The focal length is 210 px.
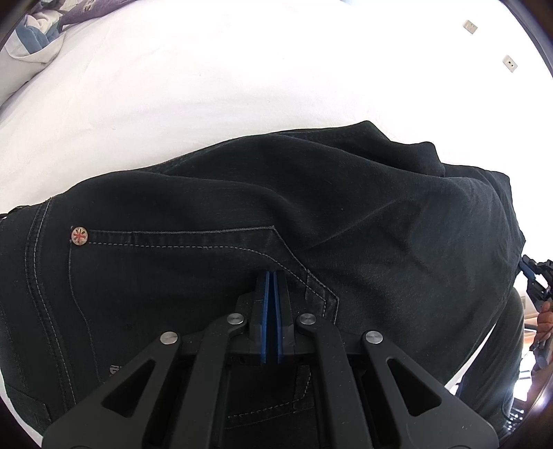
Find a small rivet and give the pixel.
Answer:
(79,236)

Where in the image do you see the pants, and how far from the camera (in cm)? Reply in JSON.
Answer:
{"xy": [310, 214], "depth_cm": 12.6}

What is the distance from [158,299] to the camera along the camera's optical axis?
10.4 cm

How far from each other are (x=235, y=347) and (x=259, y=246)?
0.195 ft

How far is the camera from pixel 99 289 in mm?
91

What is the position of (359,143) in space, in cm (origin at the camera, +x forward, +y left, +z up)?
(15.1, -6.6, 6.4)

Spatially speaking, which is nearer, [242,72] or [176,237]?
[176,237]

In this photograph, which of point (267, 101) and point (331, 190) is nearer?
point (331, 190)

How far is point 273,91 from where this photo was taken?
0.654 feet

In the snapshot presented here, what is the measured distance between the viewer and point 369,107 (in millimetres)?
234

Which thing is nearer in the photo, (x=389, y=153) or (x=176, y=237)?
(x=176, y=237)

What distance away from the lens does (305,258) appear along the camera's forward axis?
0.408 feet

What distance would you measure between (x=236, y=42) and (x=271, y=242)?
0.986ft

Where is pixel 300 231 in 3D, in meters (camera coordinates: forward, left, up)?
(0.122, -0.014, -0.004)

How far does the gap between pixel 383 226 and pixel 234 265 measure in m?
0.10

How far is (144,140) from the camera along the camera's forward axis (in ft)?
0.49

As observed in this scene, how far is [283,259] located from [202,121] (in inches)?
5.59

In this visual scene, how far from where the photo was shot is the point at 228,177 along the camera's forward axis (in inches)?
4.88

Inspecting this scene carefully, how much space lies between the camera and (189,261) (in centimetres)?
10.9
